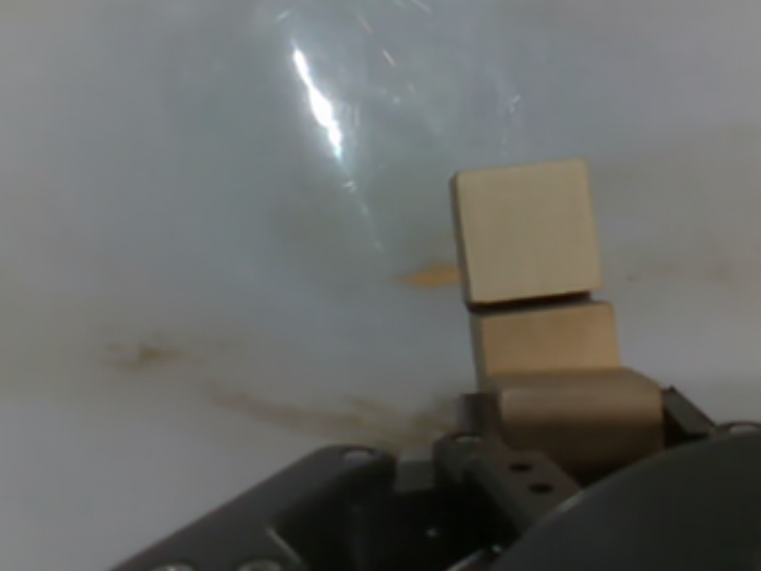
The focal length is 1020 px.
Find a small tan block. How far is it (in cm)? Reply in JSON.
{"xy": [523, 205], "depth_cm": 22.8}
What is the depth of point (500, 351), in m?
0.224
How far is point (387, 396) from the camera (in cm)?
25.3
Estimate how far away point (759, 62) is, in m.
0.259
